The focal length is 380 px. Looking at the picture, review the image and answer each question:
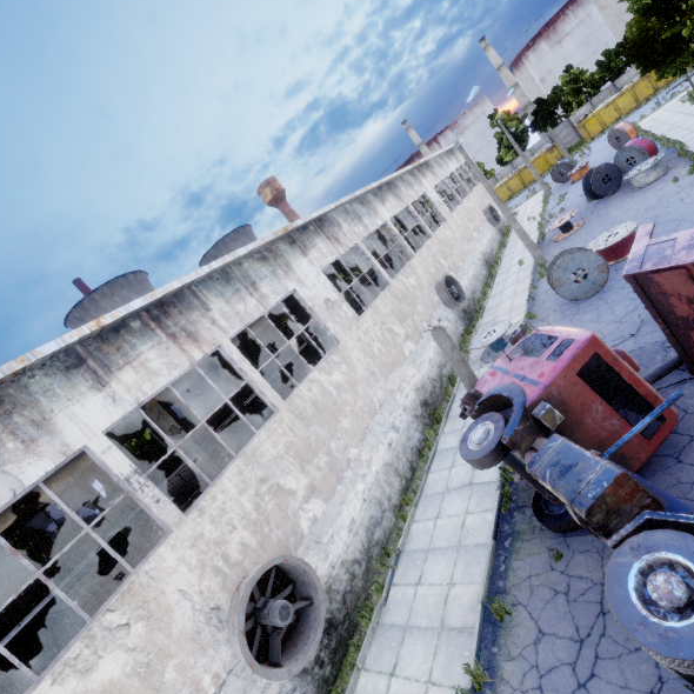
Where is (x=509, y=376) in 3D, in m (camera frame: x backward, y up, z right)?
(-8.69, -0.68, 3.73)

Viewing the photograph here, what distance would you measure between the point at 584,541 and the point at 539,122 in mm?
67102

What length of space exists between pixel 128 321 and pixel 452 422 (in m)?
11.8

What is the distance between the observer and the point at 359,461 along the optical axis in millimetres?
12495

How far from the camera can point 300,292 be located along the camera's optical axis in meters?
14.1

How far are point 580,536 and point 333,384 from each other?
26.1 feet

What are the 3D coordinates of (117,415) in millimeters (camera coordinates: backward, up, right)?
(-8399, -1527, -5148)

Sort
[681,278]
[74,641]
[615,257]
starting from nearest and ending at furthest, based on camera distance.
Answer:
[74,641]
[681,278]
[615,257]

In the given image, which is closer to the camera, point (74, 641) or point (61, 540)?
point (74, 641)

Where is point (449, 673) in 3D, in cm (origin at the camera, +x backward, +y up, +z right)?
(-755, -641, 201)

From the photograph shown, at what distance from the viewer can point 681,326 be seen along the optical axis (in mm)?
8519

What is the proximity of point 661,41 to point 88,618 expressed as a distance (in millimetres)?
36349

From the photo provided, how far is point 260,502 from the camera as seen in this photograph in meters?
9.74

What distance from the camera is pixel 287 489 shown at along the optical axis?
1039 centimetres

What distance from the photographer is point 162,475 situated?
25160mm

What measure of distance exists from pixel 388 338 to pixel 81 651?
13.1 meters

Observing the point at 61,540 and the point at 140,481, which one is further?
the point at 61,540

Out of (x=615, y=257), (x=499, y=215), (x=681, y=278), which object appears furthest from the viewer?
(x=499, y=215)

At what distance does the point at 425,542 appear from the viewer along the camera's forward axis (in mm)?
10841

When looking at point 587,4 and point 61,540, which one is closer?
point 61,540

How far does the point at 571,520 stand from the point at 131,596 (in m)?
8.97

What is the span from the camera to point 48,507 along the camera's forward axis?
237ft

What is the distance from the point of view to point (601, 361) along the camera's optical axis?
8.70 m
